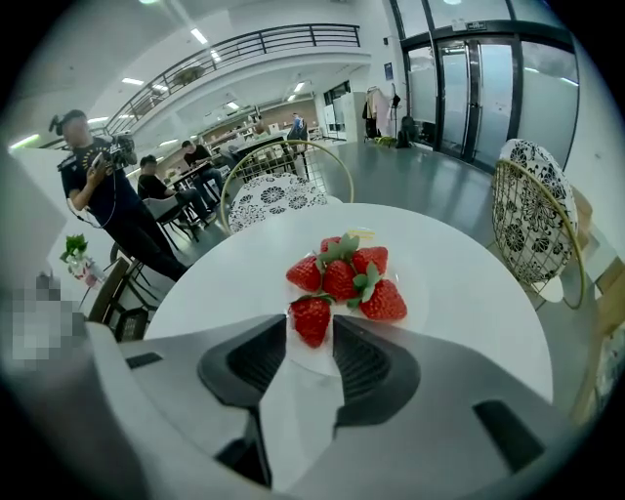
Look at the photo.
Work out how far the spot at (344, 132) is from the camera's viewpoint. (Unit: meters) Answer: 3.99 m
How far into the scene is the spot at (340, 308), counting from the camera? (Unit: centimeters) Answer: 12 cm
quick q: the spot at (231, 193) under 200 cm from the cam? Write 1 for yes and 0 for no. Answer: 0
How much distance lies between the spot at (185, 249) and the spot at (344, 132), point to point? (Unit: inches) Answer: 204 in
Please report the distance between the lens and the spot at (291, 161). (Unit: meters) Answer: 1.58 m
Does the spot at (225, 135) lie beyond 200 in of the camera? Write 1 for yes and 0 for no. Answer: 0
